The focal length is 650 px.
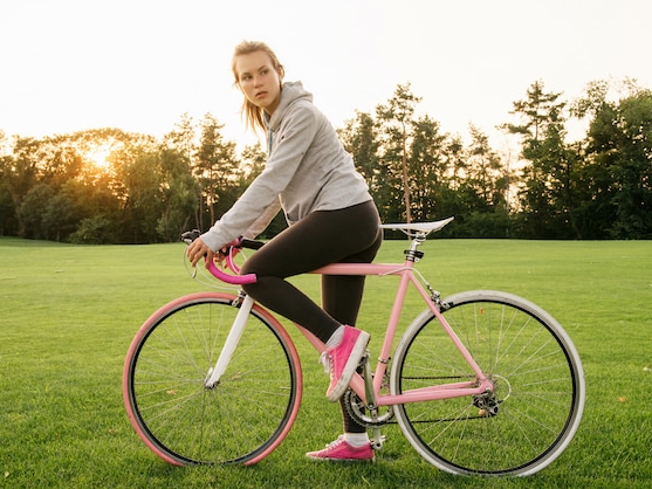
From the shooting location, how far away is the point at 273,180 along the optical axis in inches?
112

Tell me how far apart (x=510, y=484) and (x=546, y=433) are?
0.79 metres

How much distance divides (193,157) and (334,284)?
194 feet

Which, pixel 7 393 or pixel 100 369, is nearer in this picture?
pixel 7 393

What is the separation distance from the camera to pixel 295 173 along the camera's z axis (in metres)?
2.98

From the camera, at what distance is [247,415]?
3845 millimetres

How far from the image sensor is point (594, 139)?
53620 millimetres

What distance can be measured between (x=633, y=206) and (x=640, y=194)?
1337mm

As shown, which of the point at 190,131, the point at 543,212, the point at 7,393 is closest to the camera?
the point at 7,393

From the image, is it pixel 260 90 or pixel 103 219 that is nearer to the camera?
pixel 260 90

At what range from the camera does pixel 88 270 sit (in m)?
18.0

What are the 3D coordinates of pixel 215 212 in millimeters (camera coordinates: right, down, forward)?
(-10297, -3013, 60220)

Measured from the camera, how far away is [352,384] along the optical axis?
9.81 feet

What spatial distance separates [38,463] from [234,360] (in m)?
1.39

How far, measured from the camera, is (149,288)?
1264cm

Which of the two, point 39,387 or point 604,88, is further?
point 604,88

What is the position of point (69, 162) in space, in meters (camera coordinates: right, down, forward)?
(-25.48, -8.20, 63.71)

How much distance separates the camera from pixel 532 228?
50944mm

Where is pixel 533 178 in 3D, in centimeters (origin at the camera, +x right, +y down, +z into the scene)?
(1711, -547, 5371)

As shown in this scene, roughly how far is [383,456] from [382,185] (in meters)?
55.2

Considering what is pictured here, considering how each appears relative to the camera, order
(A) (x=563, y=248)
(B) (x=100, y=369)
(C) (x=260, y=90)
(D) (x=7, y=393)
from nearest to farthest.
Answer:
(C) (x=260, y=90), (D) (x=7, y=393), (B) (x=100, y=369), (A) (x=563, y=248)

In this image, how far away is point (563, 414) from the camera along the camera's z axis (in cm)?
391

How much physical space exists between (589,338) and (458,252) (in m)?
20.2
